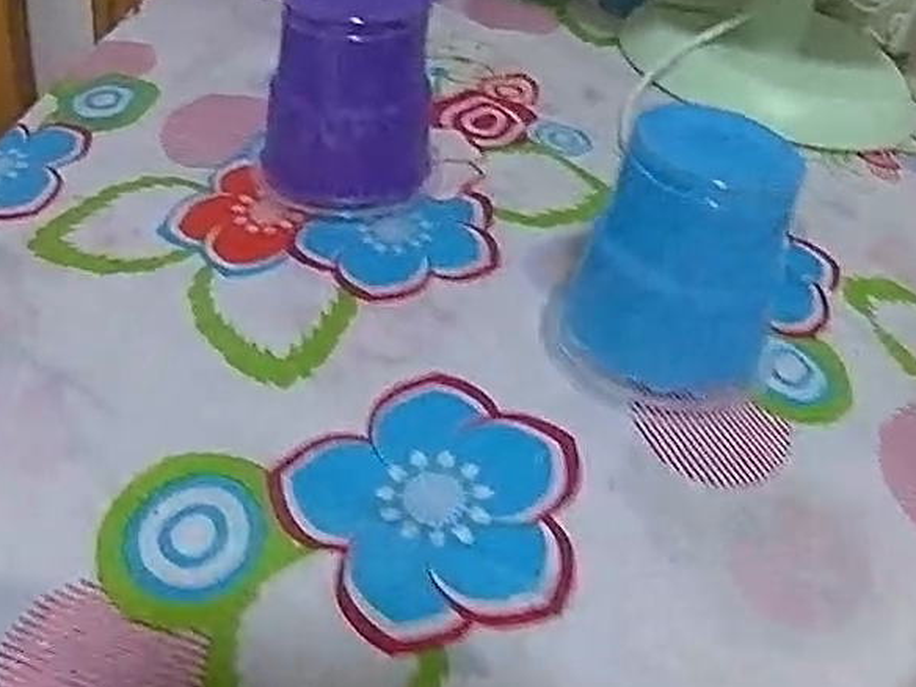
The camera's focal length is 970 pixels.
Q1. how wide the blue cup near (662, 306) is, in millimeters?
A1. Approximately 57 millimeters.

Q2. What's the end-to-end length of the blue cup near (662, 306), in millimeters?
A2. Estimated 92 millimeters.

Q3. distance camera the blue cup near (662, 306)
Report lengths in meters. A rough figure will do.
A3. It's roughly 0.28 meters from the lens.

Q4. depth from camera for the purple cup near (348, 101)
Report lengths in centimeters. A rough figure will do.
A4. Around 32 centimeters.

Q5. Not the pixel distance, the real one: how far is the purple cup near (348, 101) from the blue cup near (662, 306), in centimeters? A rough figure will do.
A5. roughly 14 centimeters

